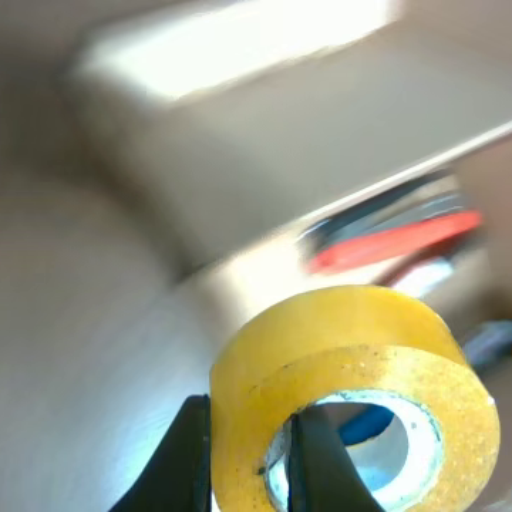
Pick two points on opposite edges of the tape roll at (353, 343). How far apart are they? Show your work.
True size ≈ 4.9 cm
Edge pixels: (211, 399), (489, 397)
Size in pixels = √((489 − 211)² + (399 − 397)²) = 278 px
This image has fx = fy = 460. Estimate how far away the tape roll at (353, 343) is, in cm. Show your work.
Depth = focal length × true size ÷ size in pixels = 460 × 4.9 ÷ 278 = 8.1 cm
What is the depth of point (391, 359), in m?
0.075
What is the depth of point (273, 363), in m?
0.077
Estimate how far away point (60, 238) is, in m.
0.238
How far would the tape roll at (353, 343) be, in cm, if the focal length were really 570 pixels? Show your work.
Depth = focal length × true size ÷ size in pixels = 570 × 4.9 ÷ 278 = 10.0 cm
